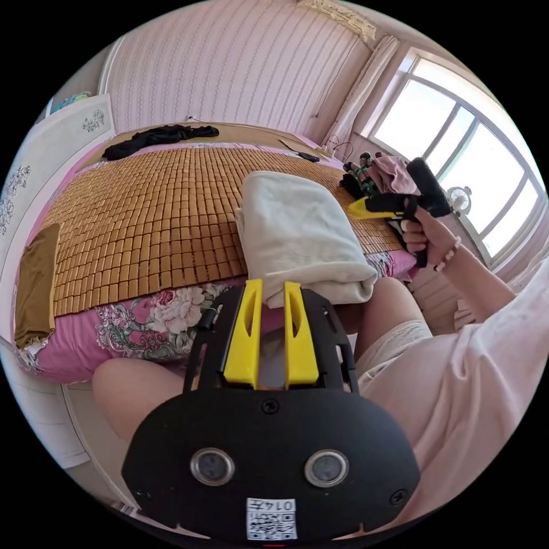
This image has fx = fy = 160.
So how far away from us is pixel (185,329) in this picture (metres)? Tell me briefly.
The camera sees pixel (185,329) at a depth of 0.241 m.
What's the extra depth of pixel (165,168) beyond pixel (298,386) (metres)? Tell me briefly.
The extra depth of pixel (165,168) over pixel (298,386) is 0.377 m.
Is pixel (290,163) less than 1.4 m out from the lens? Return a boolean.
true
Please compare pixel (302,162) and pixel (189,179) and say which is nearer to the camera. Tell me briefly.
Between pixel (302,162) and pixel (189,179), the one more in the foreground is pixel (189,179).
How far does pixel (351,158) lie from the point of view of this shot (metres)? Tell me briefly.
The depth of pixel (351,158) is 1.404 m.
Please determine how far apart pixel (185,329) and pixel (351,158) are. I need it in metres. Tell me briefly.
Pixel (185,329) and pixel (351,158) are 2.140 m apart.
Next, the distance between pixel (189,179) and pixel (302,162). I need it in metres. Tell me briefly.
The distance from pixel (189,179) to pixel (302,162) is 0.694 m.
